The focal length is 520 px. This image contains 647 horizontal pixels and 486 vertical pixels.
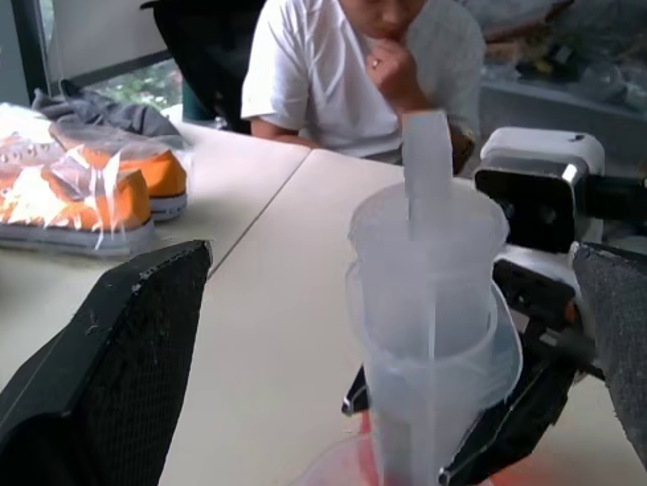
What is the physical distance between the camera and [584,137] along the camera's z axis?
0.670 ft

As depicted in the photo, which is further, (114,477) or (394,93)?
(394,93)

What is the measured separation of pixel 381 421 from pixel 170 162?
460 millimetres

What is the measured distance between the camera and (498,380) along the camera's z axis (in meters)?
0.15

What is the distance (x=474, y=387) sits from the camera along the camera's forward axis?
0.15m

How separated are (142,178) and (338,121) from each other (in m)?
0.57

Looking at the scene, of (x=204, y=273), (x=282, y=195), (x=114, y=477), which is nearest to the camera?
(x=114, y=477)

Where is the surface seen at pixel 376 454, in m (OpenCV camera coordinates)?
(0.018, 0.074, 0.184)

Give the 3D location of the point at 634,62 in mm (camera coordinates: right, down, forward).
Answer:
(921, -535, 1488)

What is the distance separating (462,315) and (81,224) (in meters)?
0.45

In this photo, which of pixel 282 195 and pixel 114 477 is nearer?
pixel 114 477

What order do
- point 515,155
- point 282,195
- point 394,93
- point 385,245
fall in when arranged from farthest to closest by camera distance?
point 394,93
point 282,195
point 515,155
point 385,245

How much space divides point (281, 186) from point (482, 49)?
579 mm

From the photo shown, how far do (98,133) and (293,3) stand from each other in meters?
0.53

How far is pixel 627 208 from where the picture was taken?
193mm

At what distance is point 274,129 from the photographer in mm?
1012

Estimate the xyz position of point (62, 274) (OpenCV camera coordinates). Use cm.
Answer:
(-23.9, 2.9, 48.7)

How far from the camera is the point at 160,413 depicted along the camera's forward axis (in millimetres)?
77

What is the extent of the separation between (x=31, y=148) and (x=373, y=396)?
50.7 cm

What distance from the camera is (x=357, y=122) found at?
3.352ft

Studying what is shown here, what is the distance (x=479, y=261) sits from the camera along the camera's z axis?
0.13 metres

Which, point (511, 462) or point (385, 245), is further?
point (511, 462)

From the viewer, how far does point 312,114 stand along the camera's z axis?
102.9 centimetres
